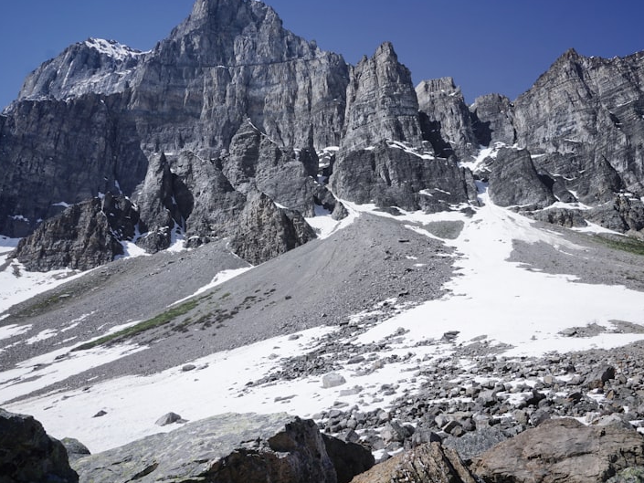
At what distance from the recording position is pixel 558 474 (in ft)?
20.3

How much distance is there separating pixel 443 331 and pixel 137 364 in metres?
33.5

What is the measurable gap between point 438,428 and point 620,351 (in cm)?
1055

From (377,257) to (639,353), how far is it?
5357cm

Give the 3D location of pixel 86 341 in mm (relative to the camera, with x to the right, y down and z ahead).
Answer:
(-38912, 16781, 73711)

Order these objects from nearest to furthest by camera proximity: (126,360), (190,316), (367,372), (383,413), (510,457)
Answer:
(510,457) < (383,413) < (367,372) < (126,360) < (190,316)

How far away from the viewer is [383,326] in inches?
1375

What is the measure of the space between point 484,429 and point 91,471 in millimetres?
8654

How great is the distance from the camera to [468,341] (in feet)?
81.4

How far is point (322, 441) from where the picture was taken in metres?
8.38

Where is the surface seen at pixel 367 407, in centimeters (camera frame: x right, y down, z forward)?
(178, 632, 1578)

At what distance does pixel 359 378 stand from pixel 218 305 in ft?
188

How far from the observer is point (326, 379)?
2108cm

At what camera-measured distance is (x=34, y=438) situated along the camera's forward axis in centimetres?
496

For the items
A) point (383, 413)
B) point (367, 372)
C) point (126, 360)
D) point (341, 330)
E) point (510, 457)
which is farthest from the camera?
point (126, 360)

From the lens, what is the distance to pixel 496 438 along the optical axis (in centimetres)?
976

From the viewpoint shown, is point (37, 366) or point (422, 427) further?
point (37, 366)

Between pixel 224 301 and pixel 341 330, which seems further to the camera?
pixel 224 301

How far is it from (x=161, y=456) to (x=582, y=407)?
1041 cm

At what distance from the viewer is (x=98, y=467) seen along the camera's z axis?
7.84 meters

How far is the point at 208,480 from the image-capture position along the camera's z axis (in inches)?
262

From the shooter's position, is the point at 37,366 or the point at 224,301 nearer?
the point at 37,366

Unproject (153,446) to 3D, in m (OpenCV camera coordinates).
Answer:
(-3.11, 3.86, 8.21)
